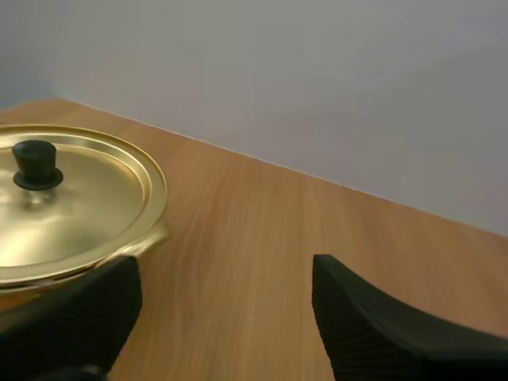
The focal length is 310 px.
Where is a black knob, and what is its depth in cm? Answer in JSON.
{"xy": [37, 164], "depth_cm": 20.0}
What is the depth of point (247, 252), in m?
0.312
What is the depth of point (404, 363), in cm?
5.6
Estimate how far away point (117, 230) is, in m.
0.200
